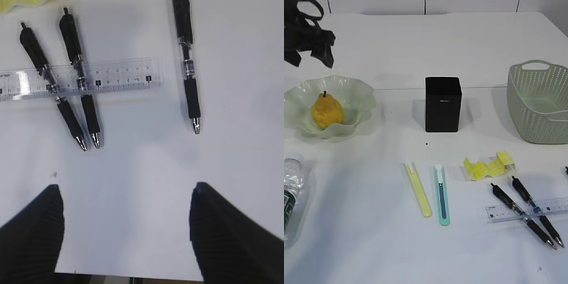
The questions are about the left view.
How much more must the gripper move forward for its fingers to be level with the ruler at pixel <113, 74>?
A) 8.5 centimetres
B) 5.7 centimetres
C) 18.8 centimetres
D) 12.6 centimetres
C) 18.8 centimetres
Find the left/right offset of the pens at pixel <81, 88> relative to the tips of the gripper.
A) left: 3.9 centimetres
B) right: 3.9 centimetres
A) left: 3.9 centimetres
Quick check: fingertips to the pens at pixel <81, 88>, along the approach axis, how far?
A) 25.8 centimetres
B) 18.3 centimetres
B) 18.3 centimetres
